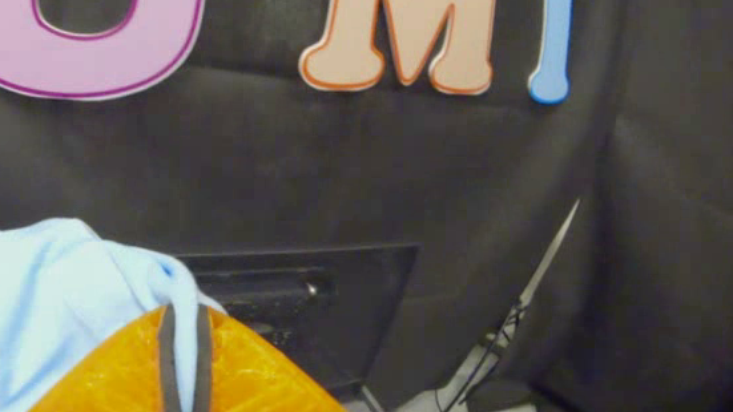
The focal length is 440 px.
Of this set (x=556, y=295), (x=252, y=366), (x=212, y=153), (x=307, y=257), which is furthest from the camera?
(x=556, y=295)

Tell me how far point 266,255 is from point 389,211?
0.360 m

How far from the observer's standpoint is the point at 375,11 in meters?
0.479

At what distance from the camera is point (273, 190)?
1.771 feet

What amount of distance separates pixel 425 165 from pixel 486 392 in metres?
0.962

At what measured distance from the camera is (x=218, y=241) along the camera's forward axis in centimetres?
53.9

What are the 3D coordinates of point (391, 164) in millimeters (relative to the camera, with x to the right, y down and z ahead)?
(37, -66, 624)

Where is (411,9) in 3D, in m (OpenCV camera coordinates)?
(0.076, -0.275, 0.507)

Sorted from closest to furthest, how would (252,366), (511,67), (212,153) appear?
(252,366), (212,153), (511,67)

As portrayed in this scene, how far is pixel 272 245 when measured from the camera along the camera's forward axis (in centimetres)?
58.3

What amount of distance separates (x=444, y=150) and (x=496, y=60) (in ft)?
0.609

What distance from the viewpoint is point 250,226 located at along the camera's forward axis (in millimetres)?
552

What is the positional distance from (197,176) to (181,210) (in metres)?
0.055

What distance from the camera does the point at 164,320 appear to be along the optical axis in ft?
0.387

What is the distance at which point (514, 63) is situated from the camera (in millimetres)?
675

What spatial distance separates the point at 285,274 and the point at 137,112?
0.257m

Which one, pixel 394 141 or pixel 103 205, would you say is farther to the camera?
pixel 394 141

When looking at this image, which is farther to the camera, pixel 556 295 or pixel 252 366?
pixel 556 295

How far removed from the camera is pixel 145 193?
0.451 meters

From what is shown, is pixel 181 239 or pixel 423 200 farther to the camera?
pixel 423 200

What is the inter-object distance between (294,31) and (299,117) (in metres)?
0.118

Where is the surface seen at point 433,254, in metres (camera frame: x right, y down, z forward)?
(0.123, 0.099, 0.775)

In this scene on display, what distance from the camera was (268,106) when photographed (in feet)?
1.563
